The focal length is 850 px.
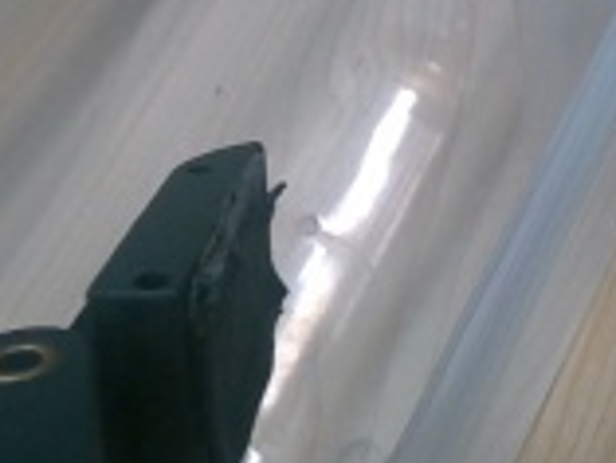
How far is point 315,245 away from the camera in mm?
212

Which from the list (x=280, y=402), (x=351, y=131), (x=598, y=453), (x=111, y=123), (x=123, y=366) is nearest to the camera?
(x=123, y=366)

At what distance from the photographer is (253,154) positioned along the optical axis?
10.9 centimetres

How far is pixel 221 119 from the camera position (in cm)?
23.6

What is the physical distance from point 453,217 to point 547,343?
39 mm

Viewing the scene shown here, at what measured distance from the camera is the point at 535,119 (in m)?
0.210

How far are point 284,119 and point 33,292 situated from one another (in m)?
0.079

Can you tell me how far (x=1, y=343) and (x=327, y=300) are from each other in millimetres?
129

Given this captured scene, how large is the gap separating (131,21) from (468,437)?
6.25 inches

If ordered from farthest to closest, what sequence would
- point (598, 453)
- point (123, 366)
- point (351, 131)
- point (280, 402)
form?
point (351, 131) → point (280, 402) → point (598, 453) → point (123, 366)

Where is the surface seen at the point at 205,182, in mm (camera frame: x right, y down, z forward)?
(-12, -6, 102)

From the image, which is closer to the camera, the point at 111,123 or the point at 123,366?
the point at 123,366

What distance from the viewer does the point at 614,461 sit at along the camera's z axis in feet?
0.562

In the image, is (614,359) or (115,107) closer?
(614,359)

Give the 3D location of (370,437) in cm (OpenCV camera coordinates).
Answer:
(1.4, 4.5, 18.8)

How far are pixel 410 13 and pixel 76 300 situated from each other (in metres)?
0.117

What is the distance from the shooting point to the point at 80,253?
0.754ft

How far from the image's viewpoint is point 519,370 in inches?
7.27

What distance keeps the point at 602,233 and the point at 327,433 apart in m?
0.078

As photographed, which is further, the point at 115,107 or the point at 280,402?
the point at 115,107

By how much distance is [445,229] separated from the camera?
204 millimetres

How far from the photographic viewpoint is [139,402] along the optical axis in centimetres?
8.3

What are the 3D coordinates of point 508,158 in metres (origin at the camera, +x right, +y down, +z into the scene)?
(0.050, -0.018, 0.208)
